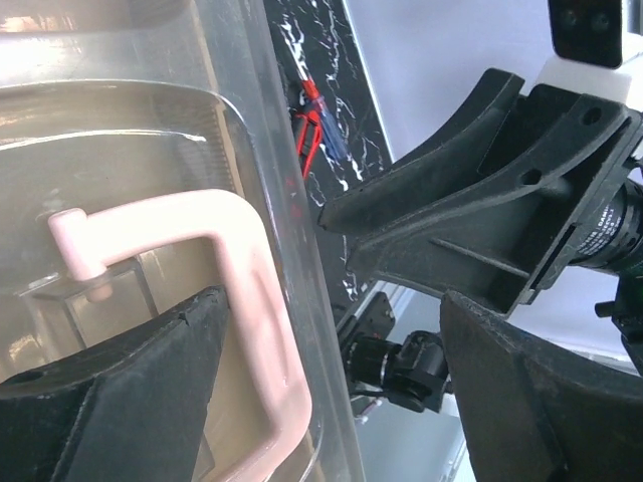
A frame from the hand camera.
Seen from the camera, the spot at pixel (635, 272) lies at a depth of 0.233 meters.
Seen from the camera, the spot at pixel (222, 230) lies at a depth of 0.151 meters.
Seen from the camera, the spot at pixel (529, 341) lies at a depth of 0.094 meters.
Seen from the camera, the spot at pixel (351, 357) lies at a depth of 0.559 meters.
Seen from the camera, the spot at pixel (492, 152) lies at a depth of 0.210 meters.
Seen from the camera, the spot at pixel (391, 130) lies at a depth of 0.633 meters.
